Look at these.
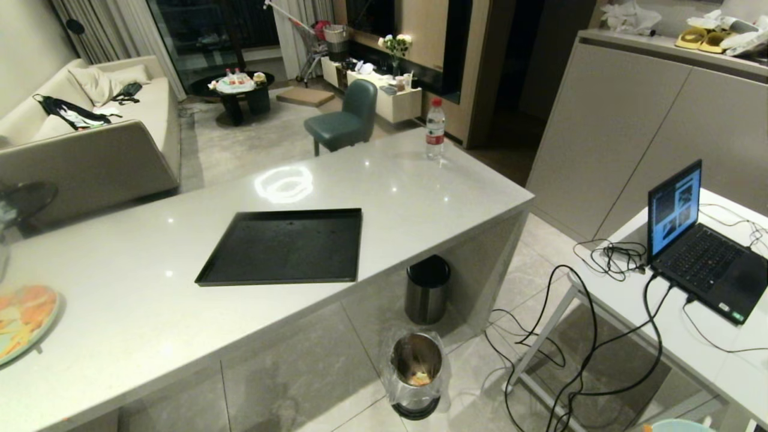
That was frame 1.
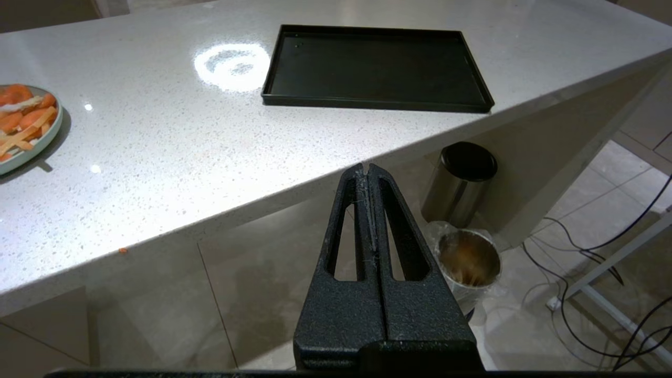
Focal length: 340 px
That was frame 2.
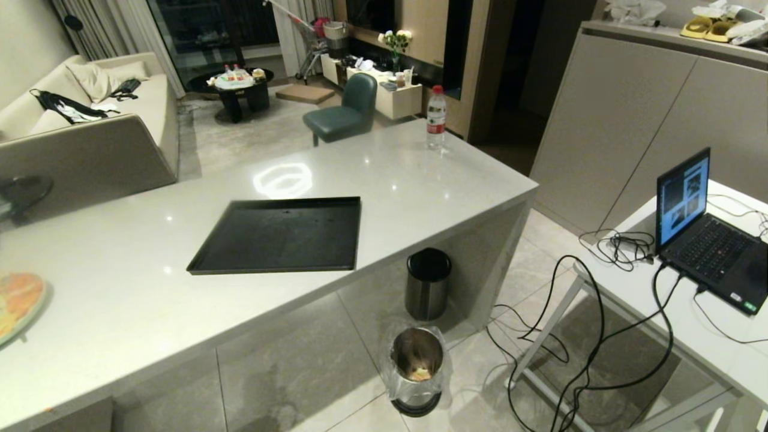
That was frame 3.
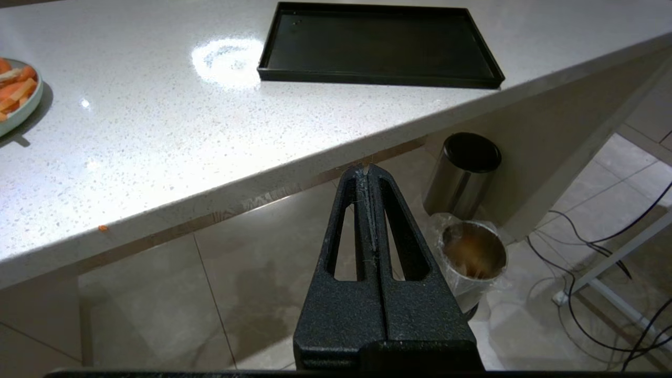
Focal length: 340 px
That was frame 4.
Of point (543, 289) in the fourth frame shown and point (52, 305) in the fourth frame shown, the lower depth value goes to point (52, 305) in the fourth frame shown.
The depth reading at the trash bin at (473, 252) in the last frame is 1.084 m.
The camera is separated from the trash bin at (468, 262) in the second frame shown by 1.127 m.
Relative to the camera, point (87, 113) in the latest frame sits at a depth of 0.435 m.
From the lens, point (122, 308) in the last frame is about 1.118 m away.
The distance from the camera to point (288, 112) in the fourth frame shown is 0.448 m.
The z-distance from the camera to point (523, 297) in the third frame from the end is 1.244 m.
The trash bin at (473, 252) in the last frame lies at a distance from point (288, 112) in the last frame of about 0.856 m.
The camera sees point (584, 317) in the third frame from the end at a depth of 1.200 m.
